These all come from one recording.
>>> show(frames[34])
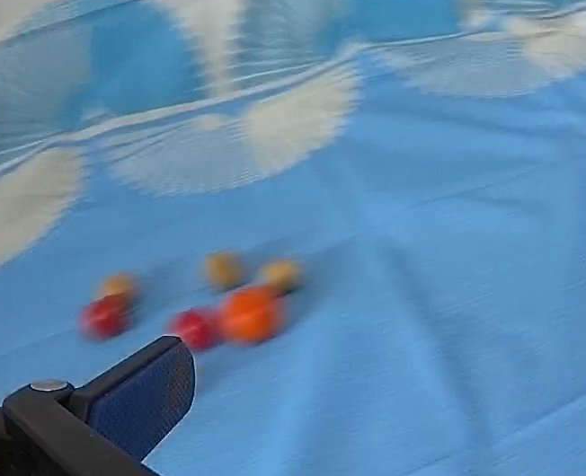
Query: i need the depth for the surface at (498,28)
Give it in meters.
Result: 0.678 metres
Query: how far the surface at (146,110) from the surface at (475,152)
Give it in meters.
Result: 0.353 metres
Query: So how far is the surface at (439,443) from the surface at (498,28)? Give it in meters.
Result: 0.499 metres
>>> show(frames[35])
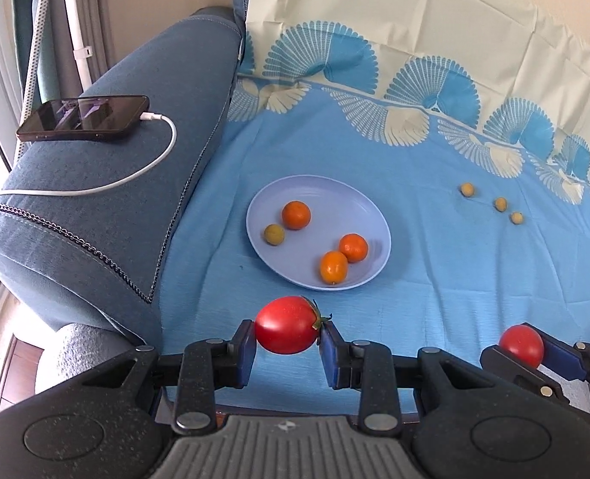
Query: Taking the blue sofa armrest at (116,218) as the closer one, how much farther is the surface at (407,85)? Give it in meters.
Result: 0.410 metres
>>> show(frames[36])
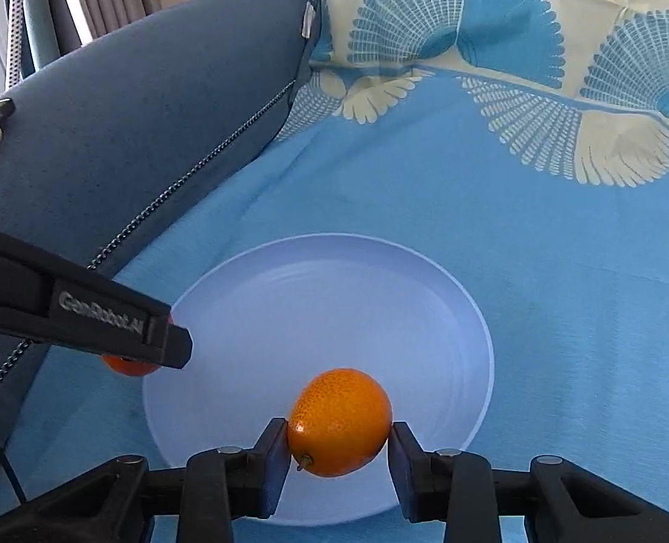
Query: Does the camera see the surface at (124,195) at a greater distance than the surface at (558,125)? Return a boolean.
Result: false
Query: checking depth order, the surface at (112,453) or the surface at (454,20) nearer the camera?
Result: the surface at (112,453)
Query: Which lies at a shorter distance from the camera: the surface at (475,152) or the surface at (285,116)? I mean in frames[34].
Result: the surface at (475,152)
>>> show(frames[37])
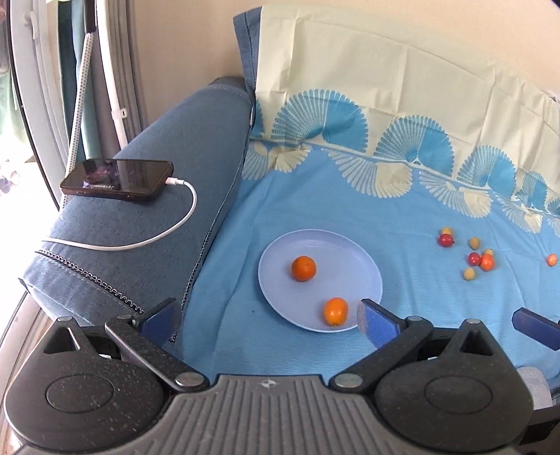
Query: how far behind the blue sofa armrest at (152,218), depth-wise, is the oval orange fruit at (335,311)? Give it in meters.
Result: 0.067 metres
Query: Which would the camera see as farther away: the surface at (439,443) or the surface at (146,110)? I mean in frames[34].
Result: the surface at (146,110)
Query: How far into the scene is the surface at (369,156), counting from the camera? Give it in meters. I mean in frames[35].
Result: 0.572 metres
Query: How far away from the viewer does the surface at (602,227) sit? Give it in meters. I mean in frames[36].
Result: 0.333 metres
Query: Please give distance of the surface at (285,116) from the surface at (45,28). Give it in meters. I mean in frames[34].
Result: 0.279 metres
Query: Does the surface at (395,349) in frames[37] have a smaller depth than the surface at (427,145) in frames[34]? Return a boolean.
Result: true
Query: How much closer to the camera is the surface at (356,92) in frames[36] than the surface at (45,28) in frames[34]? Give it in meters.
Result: 0.144 metres
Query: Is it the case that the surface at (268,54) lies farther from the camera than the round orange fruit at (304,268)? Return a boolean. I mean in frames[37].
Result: true
